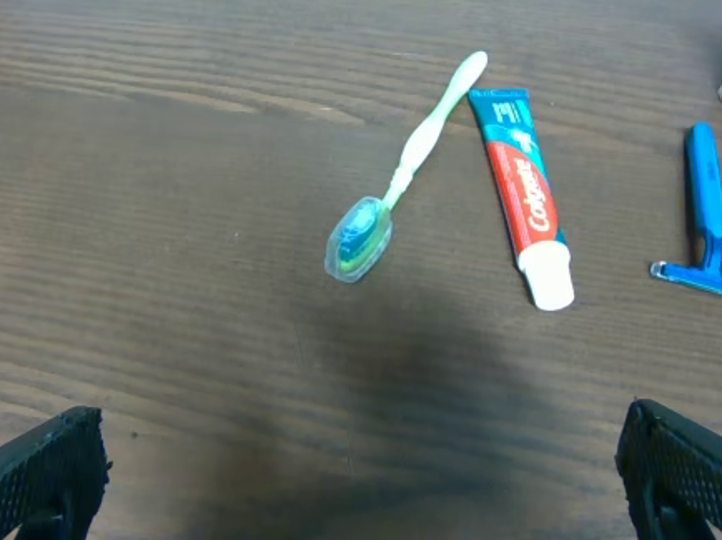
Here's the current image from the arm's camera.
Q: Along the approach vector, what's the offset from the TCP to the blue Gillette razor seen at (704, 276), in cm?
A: 13.4
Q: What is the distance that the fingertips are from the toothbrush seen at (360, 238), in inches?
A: 5.6
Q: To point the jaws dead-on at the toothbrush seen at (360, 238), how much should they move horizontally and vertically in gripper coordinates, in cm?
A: 0.4 right, then 2.9 down
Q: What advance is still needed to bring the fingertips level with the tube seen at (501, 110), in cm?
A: 22.5
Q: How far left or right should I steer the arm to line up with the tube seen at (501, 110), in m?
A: 0.082 right
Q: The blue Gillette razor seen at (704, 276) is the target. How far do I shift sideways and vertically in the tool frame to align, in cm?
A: 15.5 right, then 4.5 down
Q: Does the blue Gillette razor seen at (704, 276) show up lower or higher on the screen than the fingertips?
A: higher
